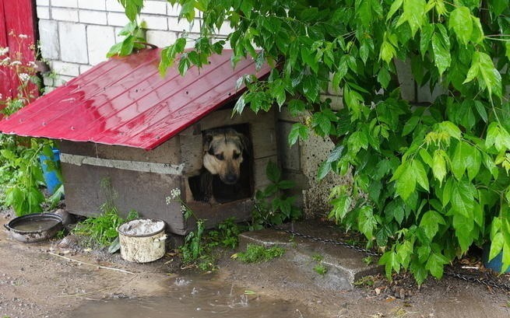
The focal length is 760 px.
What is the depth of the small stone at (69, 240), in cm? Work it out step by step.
Opposite edges: (58, 246), (78, 236)
Actual size ≈ 20.3 cm
Size in pixels = √((78 − 58)² + (246 − 236)²) = 22 px
Depth = focal length × actual size / size in pixels = 760 × 20.3 / 22 = 701.3 cm
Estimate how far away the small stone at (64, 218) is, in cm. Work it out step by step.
Opposite edges: (58, 208), (71, 223)
Actual size ≈ 18.9 cm
Size in pixels = √((71 − 58)² + (223 − 208)²) = 20 px
Depth = focal length × actual size / size in pixels = 760 × 18.9 / 20 = 718.2 cm
